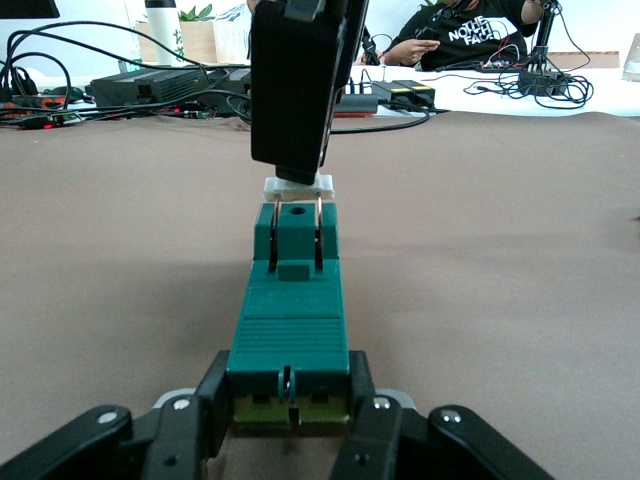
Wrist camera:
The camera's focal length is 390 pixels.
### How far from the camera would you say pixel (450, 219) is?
294 mm

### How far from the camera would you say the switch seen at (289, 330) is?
148 mm

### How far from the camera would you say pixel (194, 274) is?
237 mm

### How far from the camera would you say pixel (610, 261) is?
240 mm

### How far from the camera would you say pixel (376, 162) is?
414 mm

